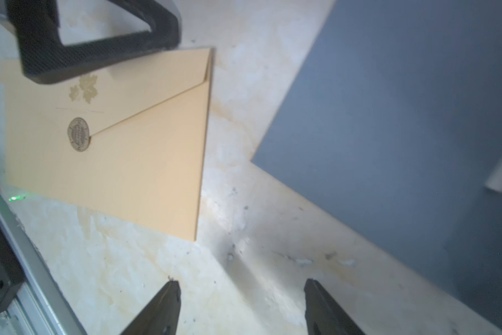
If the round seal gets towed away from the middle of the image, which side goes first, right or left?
left
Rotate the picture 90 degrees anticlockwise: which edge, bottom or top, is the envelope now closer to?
bottom
